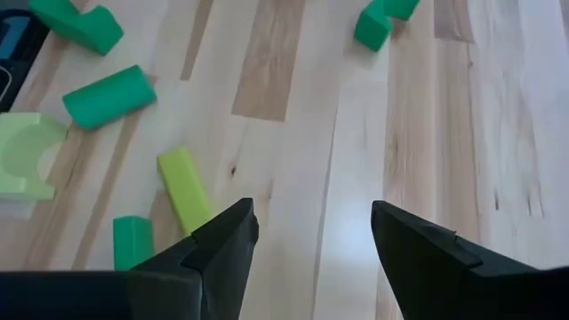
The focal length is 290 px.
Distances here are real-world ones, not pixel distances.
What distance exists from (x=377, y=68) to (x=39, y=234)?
0.31m

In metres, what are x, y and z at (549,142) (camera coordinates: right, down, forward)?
(0.228, -0.017, 0.249)

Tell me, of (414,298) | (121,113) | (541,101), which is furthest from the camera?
(541,101)

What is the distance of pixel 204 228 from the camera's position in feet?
0.26

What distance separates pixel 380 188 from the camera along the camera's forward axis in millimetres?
232

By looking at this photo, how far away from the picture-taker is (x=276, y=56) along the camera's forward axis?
26.7cm

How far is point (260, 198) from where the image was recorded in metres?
0.23

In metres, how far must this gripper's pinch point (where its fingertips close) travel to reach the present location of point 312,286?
0.12

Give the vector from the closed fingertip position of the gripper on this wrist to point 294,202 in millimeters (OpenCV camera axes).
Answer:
(-6, 13, 117)

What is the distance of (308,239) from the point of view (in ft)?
0.71

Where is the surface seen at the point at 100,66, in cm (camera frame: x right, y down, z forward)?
(-17.0, -8.6, 25.7)

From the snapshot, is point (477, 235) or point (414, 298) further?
point (477, 235)

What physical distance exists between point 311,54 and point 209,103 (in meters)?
0.10

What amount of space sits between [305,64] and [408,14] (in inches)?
4.49

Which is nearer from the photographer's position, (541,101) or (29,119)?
(29,119)

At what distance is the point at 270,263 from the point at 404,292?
14.2 cm

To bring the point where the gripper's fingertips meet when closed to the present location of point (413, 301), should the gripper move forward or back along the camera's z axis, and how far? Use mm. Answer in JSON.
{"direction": "back", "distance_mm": 31}

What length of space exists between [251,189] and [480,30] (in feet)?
0.90

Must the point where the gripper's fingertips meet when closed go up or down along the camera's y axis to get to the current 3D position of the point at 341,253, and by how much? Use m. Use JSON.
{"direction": "down", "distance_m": 0.050}

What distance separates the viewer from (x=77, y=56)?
0.26m

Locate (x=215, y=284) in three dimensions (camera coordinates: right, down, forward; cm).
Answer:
(-1.7, 2.8, 6.5)

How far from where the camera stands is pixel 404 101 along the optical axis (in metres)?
0.26

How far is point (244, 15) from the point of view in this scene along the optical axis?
0.28 meters

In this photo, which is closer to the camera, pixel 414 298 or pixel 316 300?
pixel 414 298

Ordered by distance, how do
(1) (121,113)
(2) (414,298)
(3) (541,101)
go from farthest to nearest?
(3) (541,101)
(1) (121,113)
(2) (414,298)

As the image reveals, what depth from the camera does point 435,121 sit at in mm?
252

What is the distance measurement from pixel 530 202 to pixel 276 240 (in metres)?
0.21
